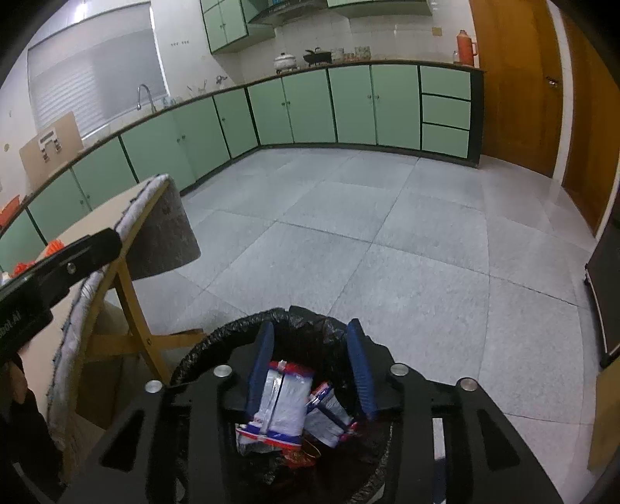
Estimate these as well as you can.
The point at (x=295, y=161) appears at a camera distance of 72 inches.
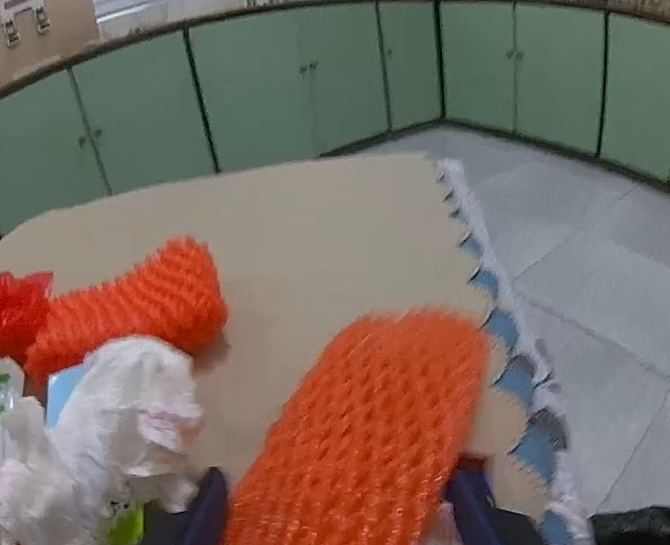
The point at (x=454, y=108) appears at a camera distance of 92 inches.
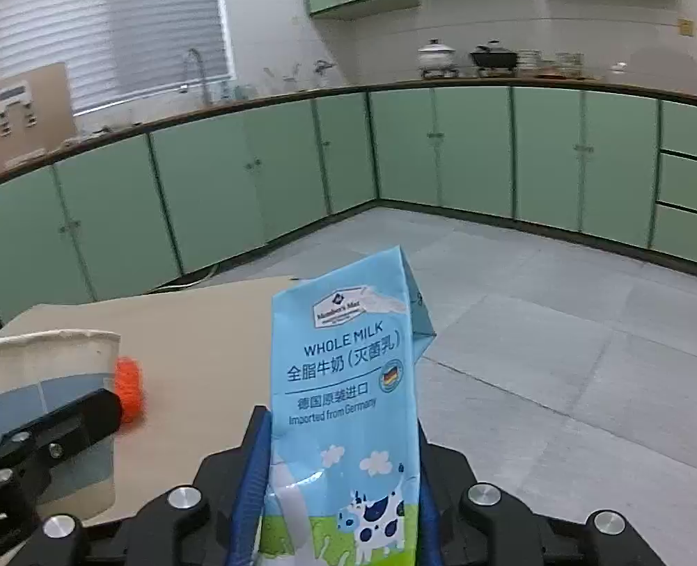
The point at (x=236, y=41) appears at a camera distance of 90 inches.
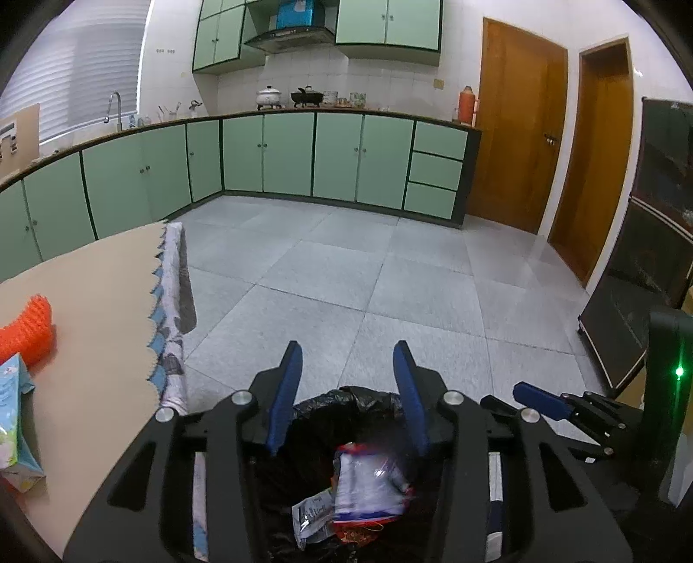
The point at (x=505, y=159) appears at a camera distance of 75 inches.
